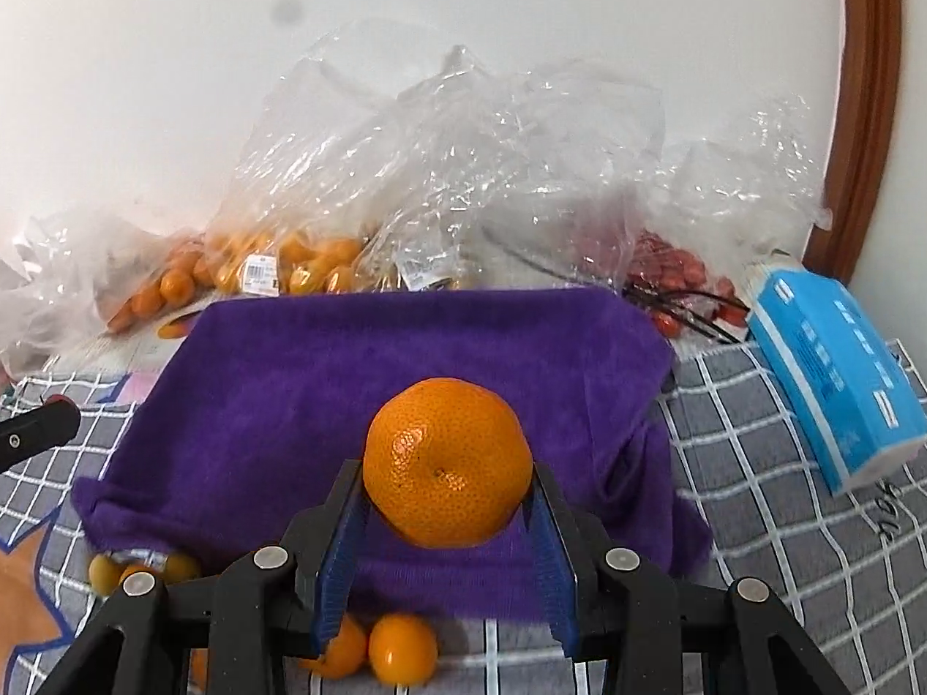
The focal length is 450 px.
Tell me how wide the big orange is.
40mm.
